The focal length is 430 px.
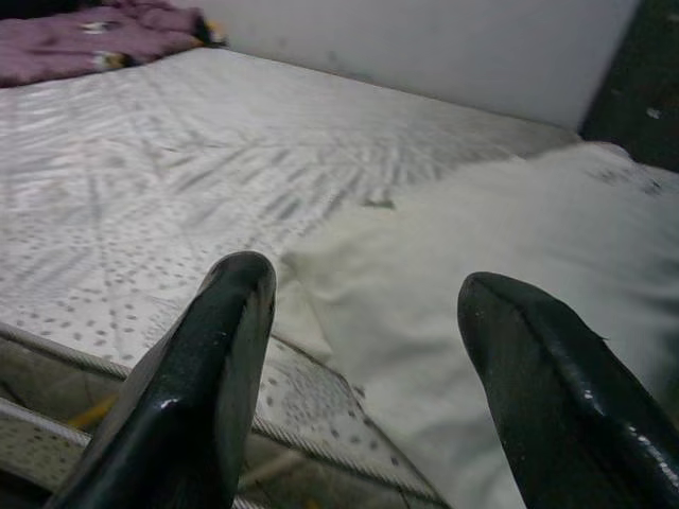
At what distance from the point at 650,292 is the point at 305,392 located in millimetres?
312

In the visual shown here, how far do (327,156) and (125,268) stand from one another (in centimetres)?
48.2

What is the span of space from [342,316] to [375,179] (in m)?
0.457

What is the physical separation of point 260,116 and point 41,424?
2.544 feet

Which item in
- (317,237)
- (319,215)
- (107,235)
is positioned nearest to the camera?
(317,237)

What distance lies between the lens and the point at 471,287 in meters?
0.102

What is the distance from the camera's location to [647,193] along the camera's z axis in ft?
1.638

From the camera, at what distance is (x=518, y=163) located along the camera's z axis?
1.802 feet

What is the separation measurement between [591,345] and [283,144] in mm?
859

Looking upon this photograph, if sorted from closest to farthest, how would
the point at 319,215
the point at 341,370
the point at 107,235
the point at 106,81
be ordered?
the point at 341,370 < the point at 107,235 < the point at 319,215 < the point at 106,81

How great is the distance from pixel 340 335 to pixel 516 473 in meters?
0.326

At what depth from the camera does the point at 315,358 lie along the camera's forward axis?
422 mm

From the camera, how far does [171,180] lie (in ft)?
2.213

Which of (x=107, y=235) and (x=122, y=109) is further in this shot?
(x=122, y=109)

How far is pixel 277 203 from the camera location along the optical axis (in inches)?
26.44

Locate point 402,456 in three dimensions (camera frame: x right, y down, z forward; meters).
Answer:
(0.052, 0.168, 0.354)

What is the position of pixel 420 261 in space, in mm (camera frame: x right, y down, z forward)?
(71, 7, 379)

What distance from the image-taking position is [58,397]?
0.381 metres

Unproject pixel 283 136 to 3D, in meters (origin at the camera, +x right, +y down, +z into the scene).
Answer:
(-0.119, -0.249, 0.919)

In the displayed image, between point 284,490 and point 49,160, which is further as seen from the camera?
point 49,160

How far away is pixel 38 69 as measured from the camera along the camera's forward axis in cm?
97.2

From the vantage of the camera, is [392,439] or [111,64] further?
[111,64]

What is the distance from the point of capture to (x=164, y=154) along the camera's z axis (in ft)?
2.468
